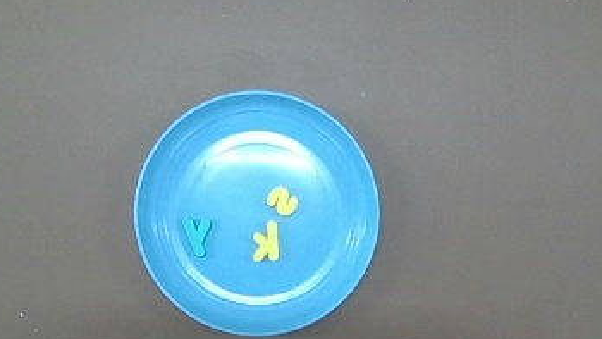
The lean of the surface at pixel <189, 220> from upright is 84 deg.
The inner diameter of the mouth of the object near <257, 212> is 18.5 cm.
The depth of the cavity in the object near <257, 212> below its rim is 1.6 cm.
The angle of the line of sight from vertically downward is 2 deg.
